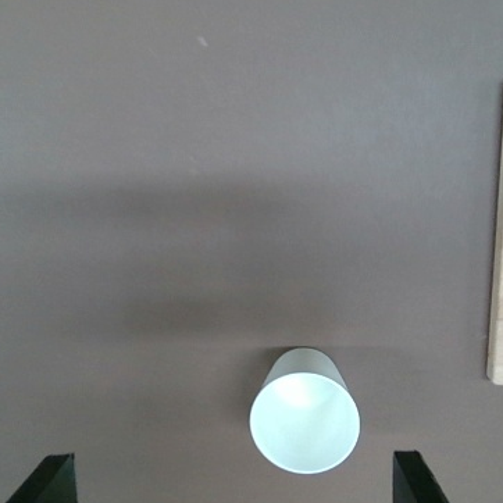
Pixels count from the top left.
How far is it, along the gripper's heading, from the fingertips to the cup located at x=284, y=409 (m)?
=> ~0.265 meters.
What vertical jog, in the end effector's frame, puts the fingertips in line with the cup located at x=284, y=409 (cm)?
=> 8.9 centimeters down.
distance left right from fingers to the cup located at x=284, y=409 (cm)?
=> 2.5 centimeters right.
